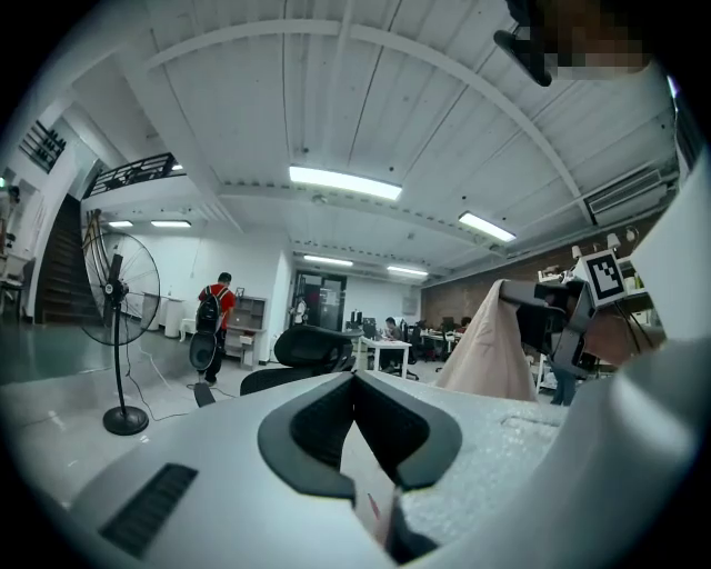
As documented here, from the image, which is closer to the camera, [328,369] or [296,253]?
[328,369]

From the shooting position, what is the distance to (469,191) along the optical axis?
75.79 inches

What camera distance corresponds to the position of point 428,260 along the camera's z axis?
4.603 metres

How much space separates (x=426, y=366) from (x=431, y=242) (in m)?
3.107

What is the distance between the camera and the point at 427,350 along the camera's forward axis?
4.790 metres

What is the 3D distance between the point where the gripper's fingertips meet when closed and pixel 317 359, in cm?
44.7

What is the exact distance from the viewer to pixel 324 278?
16.667 ft

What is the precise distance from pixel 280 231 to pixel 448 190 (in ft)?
10.687

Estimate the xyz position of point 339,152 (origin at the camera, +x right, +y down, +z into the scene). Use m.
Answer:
(-0.168, -1.528, 1.631)

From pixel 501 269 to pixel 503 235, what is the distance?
1.844 metres

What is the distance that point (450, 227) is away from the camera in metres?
2.831

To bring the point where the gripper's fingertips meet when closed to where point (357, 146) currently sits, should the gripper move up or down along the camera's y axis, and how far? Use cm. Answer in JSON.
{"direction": "up", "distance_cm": 158.6}

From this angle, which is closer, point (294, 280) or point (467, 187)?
point (467, 187)

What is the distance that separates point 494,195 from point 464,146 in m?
1.035

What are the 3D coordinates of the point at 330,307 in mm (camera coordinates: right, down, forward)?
(-699, 641, 4918)

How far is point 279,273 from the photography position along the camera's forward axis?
136.78 inches

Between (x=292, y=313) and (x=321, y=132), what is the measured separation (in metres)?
4.530

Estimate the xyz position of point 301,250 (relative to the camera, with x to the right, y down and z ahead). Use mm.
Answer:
(-1370, -919, 4232)

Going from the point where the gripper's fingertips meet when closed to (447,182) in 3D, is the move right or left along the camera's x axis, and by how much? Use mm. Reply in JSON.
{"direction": "right", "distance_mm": 1233}

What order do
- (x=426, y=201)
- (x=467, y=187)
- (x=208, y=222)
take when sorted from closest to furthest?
1. (x=467, y=187)
2. (x=426, y=201)
3. (x=208, y=222)

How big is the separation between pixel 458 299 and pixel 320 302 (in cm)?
415.3

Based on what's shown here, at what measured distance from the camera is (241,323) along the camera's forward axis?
2855 mm

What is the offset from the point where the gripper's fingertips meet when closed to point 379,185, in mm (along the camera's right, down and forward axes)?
(259, -1117, 1498)

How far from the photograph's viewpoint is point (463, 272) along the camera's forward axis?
440.0cm

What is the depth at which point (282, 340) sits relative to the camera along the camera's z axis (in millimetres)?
458

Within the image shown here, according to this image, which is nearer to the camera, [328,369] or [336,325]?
[328,369]

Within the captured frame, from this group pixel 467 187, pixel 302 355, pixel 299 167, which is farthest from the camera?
pixel 467 187
